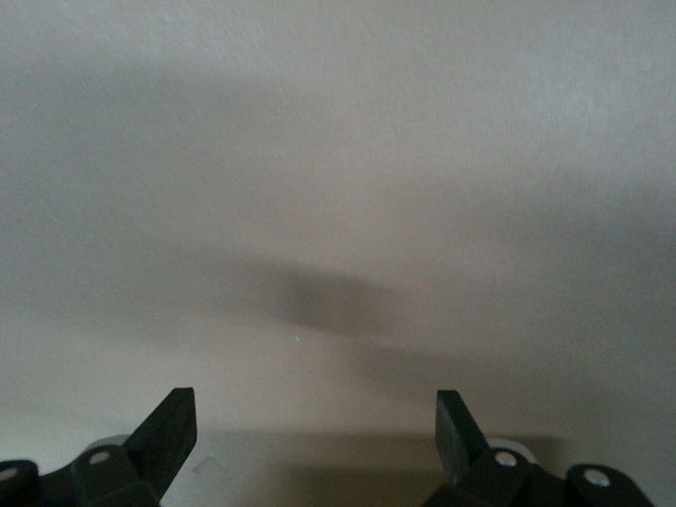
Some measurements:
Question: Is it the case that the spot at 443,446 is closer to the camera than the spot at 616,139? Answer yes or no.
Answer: yes

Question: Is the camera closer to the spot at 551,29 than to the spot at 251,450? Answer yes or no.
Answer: yes

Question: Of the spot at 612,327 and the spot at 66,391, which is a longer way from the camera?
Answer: the spot at 66,391

